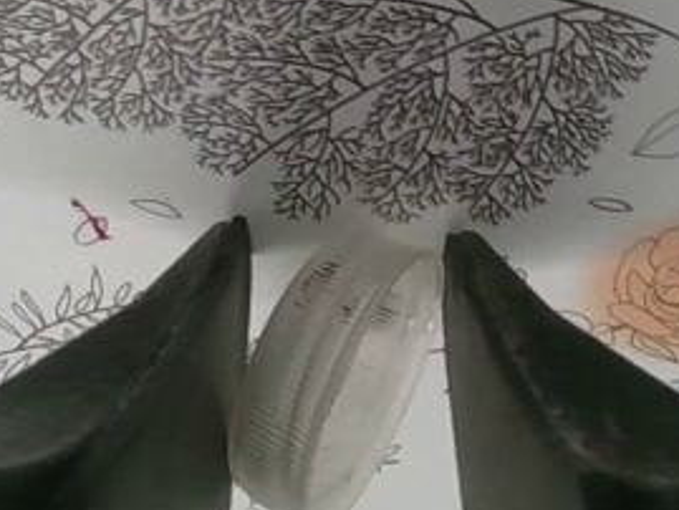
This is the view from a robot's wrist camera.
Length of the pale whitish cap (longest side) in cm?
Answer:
4.1 cm
